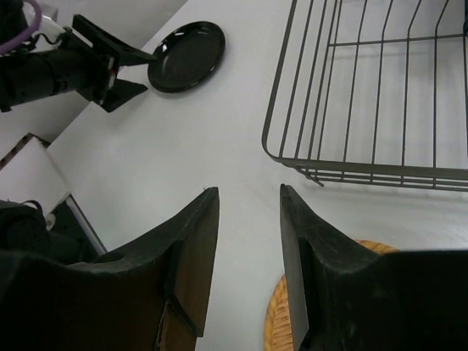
- Stitching this image onto the right end of a panorama, would the rack at (395, 71) sit nearer the stitch line than the far edge?
a) yes
b) no
- b
- To centre the rack at (395, 71) in the shot, which way should the camera pan, right or left?
a) left
b) right
- b
